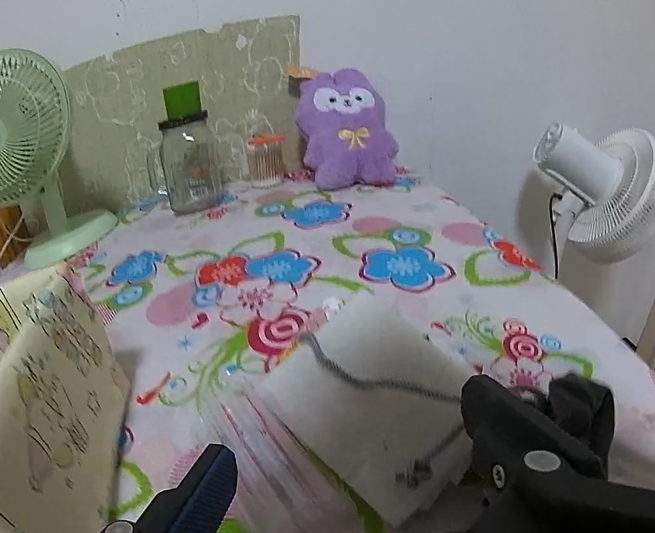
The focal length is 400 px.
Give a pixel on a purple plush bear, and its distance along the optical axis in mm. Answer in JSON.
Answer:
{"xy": [348, 129], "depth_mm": 562}

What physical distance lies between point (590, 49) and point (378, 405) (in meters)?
0.924

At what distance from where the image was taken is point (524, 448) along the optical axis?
0.243 ft

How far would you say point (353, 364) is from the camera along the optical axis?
16.5 centimetres

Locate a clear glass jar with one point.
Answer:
[191,165]

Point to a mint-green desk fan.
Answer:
[14, 145]

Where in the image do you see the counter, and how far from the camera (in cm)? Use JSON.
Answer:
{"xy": [346, 270], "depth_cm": 35.2}

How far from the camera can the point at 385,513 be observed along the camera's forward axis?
140 millimetres

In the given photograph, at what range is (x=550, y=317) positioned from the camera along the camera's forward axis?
0.871 ft

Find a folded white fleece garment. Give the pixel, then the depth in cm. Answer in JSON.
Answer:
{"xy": [345, 428], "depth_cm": 15.3}

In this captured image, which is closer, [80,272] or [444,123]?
[80,272]

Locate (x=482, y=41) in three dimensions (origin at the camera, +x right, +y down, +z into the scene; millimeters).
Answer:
(272, -445, 642)

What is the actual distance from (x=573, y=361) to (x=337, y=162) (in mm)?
422

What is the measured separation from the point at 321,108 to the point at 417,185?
0.609 ft

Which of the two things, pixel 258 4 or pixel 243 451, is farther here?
pixel 258 4

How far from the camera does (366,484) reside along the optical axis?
0.144 m

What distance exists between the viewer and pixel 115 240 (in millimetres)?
518

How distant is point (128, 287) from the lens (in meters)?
0.380

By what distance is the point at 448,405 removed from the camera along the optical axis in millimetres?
151

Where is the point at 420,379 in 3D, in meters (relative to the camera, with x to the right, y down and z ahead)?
(0.038, 0.047, 0.159)

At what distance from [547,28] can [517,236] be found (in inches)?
19.12

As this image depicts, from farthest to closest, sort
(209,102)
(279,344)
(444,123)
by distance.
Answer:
(444,123) → (209,102) → (279,344)
